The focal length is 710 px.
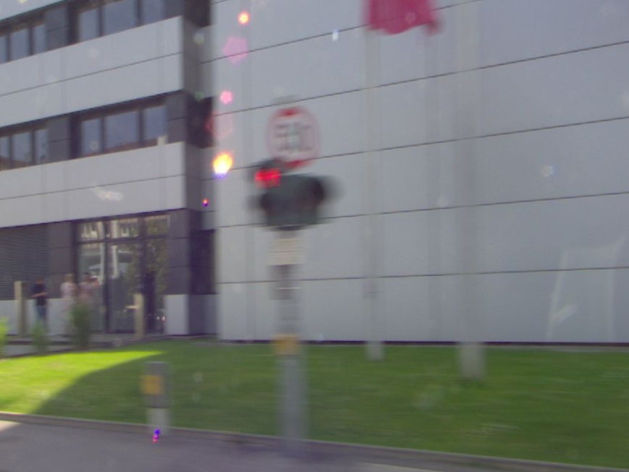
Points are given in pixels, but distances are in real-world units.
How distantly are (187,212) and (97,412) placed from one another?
446 inches

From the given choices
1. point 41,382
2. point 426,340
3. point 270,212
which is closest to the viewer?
point 270,212

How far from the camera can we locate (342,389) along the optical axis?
8590 mm

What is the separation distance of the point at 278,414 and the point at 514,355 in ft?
17.4

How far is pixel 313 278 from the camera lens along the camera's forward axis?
1483cm

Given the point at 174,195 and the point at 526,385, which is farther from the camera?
the point at 174,195

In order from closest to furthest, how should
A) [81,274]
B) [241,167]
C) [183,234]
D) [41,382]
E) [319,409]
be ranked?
[319,409] < [41,382] < [241,167] < [183,234] < [81,274]

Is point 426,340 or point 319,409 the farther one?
point 426,340

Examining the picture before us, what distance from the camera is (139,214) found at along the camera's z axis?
19.7 meters

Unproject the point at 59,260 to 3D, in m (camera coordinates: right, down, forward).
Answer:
(-7.75, 0.64, 20.88)

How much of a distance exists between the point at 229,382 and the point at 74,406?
2057 mm

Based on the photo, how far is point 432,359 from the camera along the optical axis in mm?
11293

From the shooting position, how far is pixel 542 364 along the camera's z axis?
10525mm

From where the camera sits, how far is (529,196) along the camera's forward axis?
1353cm

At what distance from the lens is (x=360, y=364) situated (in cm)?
1044

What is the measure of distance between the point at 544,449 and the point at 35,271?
18.1 metres

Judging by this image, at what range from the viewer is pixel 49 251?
828 inches

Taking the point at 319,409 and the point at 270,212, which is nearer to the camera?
the point at 270,212

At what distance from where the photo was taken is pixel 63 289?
60.5 ft

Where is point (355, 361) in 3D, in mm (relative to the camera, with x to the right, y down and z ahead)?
(619, 1868, 11301)

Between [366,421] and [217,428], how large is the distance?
1615mm

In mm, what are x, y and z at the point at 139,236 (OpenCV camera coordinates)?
(-6062, -27, 24310)

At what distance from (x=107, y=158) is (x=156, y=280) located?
6.28 m
